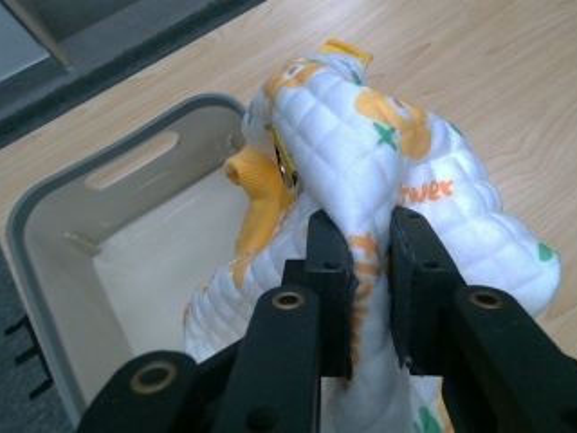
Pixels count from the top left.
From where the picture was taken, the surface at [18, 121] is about 127.5 centimeters away.
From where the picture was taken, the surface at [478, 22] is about 43.0 centimeters away.
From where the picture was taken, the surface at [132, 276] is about 36.0 centimeters away.
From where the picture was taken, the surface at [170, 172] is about 36.6 centimeters away.
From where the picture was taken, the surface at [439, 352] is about 7.8 centimeters away.
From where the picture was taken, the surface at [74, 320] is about 29.1 centimeters away.
